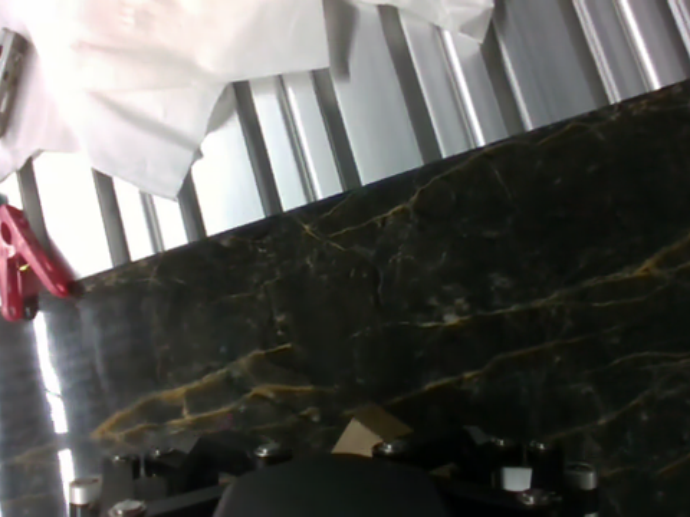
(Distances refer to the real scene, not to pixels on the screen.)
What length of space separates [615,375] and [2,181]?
0.31m

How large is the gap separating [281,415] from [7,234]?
16.1 cm

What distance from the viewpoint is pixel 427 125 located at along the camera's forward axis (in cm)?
30.3

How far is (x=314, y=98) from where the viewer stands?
0.31 metres

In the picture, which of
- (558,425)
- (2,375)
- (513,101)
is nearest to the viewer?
(558,425)

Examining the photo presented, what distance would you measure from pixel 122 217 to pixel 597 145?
0.23 metres

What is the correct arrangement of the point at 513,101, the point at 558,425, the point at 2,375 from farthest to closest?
the point at 2,375 → the point at 513,101 → the point at 558,425

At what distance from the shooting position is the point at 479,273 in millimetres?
290

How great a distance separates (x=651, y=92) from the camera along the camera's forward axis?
288mm

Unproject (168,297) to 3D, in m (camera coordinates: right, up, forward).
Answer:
(-0.085, -0.019, 0.312)

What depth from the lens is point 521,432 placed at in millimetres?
279

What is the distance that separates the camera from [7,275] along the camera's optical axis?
0.31 meters

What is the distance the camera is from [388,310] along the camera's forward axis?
294 mm

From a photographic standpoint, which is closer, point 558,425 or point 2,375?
point 558,425

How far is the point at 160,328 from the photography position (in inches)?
12.22

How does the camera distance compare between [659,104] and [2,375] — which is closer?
[659,104]

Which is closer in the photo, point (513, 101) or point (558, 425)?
point (558, 425)

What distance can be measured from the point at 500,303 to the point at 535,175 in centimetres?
6.0

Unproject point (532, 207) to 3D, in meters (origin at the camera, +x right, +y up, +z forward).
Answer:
(0.084, 0.023, 0.290)

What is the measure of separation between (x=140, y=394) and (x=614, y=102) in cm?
25.6

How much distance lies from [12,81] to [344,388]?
23.0 cm

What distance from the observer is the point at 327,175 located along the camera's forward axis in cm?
30.7

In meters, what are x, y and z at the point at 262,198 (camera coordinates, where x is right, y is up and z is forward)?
(-0.040, 0.029, 0.311)
